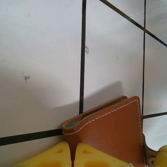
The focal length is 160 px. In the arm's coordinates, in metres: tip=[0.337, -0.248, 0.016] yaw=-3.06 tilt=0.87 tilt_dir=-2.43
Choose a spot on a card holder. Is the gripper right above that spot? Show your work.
Card holder: at (114, 129)
Spot straight below the gripper: (65, 148)
Gap right in the image ~ 0.032 m
Gap up in the image ~ 0.010 m
Image right, in the arm's axes = (cos(yaw), sin(yaw)) = (cos(-3.06), sin(-3.06)) = (-0.997, -0.082)
Image up, in the arm's axes = (-sin(yaw), cos(yaw)) = (0.082, -0.997)
Move = gap right * image right + gap up * image up = 0.032 * (-0.997, -0.082) + 0.010 * (0.082, -0.997) = (-0.031, -0.013) m
New position = tip + move = (0.337, -0.248) + (-0.031, -0.013) = (0.306, -0.261) m
Length of the move = sqrt((-0.031)**2 + (-0.013)**2) = 0.034 m
Lined up (within 0.02 m)? 0.034 >= 0.02, so no
